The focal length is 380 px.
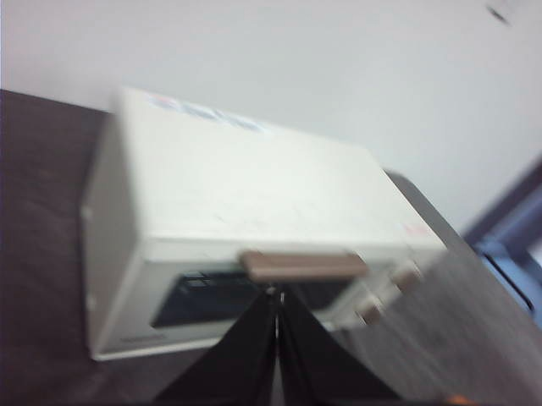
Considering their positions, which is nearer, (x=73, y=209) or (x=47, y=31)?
(x=73, y=209)

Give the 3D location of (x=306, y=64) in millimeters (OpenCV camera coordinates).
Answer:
(58, -281, 779)

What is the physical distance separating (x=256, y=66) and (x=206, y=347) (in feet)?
1.730

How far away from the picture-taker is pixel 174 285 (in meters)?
0.310

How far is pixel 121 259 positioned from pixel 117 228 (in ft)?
0.106

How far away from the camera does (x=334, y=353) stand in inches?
3.16

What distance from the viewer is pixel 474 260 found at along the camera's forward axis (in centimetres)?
97.4

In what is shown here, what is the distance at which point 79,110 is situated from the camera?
2.189 ft

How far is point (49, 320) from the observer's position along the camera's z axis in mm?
388

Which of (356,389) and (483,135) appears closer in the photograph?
(356,389)

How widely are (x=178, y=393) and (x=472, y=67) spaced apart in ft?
3.539

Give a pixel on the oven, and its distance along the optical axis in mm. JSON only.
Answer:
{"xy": [255, 194], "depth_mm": 350}

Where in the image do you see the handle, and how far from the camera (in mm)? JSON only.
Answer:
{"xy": [304, 265], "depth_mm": 331}

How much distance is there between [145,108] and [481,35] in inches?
33.20

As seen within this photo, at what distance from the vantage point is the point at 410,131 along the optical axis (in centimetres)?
104.8

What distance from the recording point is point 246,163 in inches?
15.06

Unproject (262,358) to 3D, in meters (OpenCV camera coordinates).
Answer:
(-0.003, 0.034, 0.085)

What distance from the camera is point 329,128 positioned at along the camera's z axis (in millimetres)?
939

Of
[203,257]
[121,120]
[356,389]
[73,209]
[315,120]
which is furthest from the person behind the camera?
[315,120]
